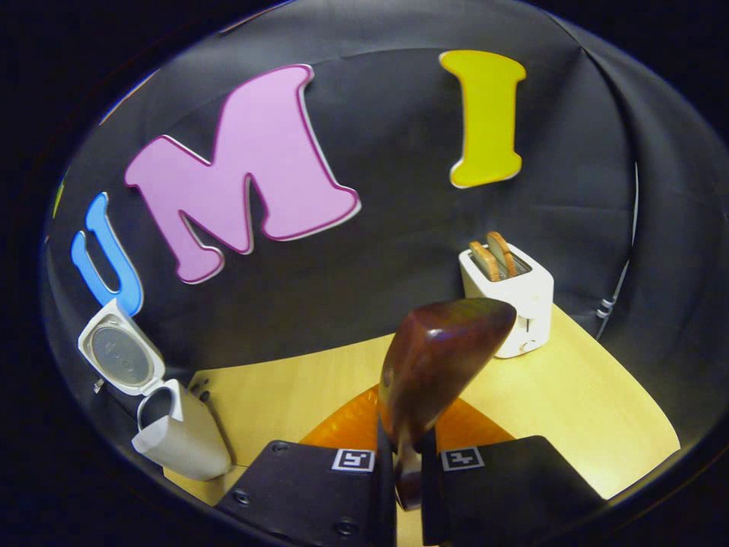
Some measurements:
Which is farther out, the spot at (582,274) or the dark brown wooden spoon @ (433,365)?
The spot at (582,274) is deeper.
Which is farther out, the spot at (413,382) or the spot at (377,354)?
The spot at (377,354) is deeper.
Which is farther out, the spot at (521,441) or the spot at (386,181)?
The spot at (386,181) is deeper.
